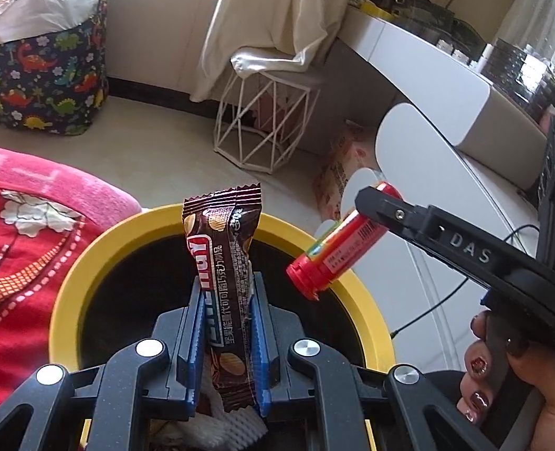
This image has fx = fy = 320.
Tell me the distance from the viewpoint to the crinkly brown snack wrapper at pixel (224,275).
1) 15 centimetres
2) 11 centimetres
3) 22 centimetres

2) 11 centimetres

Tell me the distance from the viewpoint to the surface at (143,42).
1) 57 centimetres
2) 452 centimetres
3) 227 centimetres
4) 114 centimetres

4) 114 centimetres

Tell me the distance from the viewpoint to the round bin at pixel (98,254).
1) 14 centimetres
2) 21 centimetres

2) 21 centimetres

